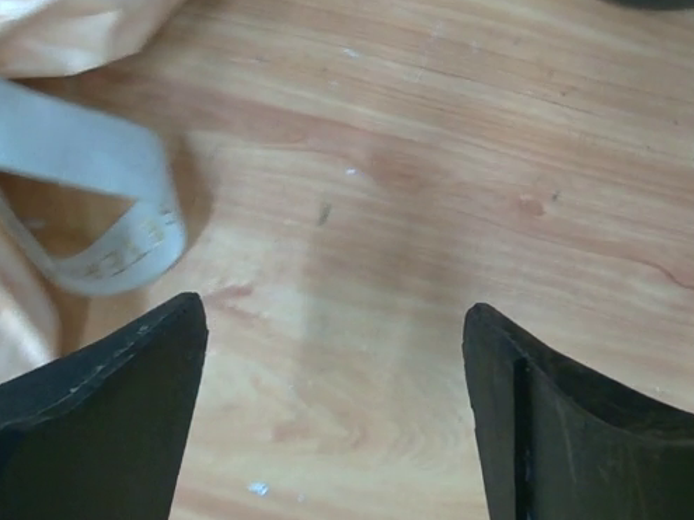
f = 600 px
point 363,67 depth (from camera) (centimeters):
20
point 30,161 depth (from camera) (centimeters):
16
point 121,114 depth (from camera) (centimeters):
21
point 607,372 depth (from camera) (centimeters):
21
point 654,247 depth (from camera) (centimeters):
21
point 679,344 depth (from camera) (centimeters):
21
